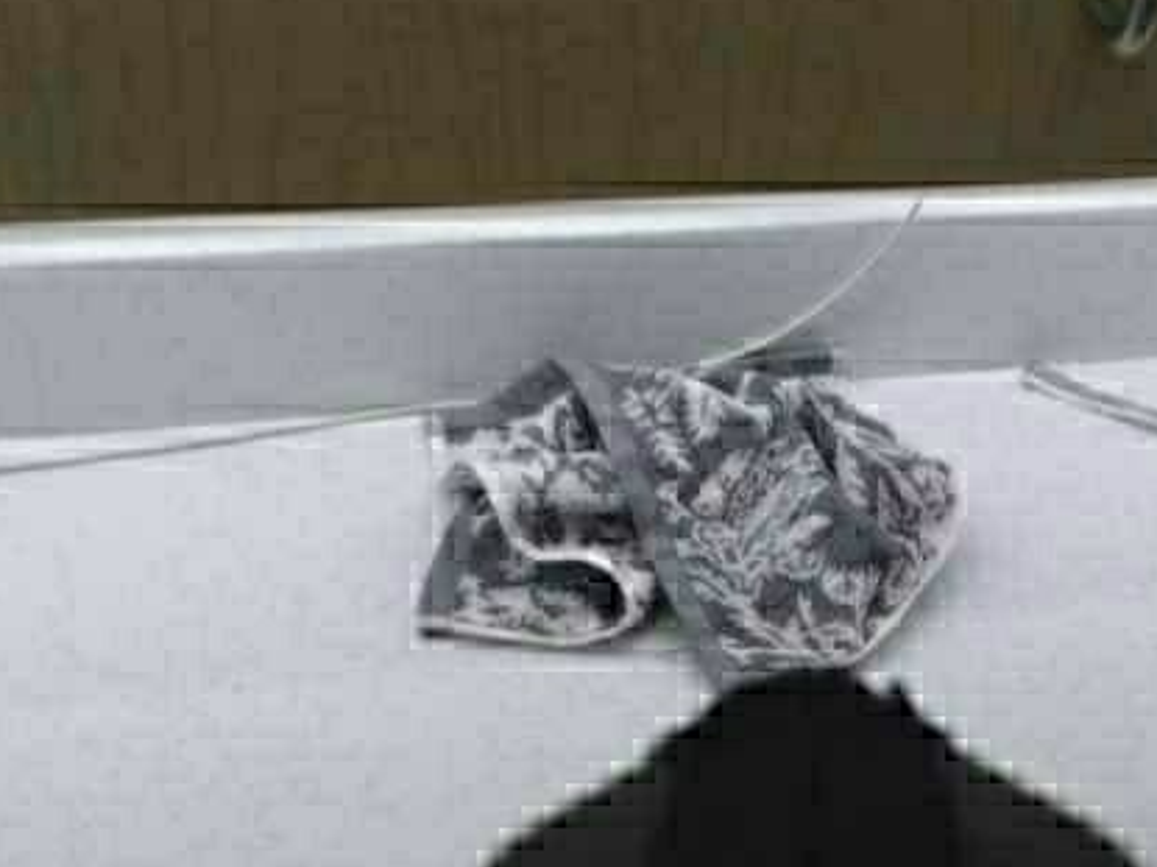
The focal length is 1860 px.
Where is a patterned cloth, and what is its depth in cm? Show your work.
Location: (737, 494)
Endpoints: (442, 485), (948, 548)
Apparent size = √((948 - 442)² + (548 - 485)²) = 510 px
Actual size ≈ 20.7 cm
Depth = focal length · actual size / apparent size = 1860 · 20.7 / 510 = 75.5 cm
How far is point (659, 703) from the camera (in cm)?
72.1
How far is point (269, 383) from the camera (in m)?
0.801
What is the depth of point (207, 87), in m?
0.727
